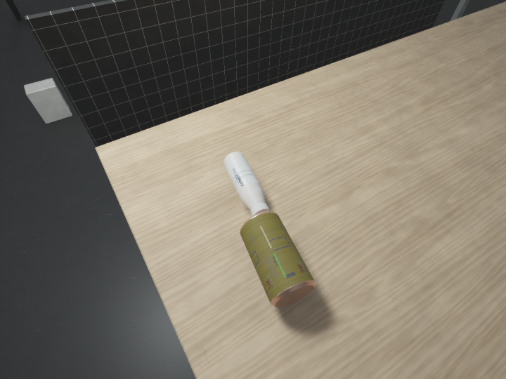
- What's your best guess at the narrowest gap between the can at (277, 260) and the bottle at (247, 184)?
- 0.021 m
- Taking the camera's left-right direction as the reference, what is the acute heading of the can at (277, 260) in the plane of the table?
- 68°
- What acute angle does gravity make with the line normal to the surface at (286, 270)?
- 6°
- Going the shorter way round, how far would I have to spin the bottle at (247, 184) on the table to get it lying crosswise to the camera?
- 68°
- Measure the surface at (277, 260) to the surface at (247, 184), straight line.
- 0.156 m
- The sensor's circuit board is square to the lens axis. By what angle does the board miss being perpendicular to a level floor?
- 52°
